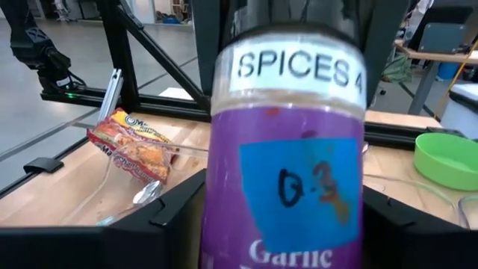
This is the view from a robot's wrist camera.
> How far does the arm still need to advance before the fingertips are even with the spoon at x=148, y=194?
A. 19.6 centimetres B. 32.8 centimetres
A. 19.6 centimetres
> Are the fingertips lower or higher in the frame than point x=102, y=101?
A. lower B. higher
A. lower
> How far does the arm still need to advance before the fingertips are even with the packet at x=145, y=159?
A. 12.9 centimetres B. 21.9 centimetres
B. 21.9 centimetres
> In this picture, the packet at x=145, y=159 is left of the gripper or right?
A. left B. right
A. left
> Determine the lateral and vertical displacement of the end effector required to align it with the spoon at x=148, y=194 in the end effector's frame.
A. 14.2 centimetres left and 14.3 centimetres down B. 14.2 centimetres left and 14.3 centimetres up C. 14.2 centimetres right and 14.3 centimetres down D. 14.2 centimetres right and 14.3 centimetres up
A. 14.2 centimetres left and 14.3 centimetres down
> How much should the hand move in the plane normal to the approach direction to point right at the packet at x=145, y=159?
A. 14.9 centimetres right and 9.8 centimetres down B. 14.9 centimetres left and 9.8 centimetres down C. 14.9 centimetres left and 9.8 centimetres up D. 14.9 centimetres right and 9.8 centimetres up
B. 14.9 centimetres left and 9.8 centimetres down
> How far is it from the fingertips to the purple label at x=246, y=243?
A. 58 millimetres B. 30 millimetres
A. 58 millimetres
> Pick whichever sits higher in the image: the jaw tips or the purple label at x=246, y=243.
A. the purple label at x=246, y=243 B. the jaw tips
B. the jaw tips
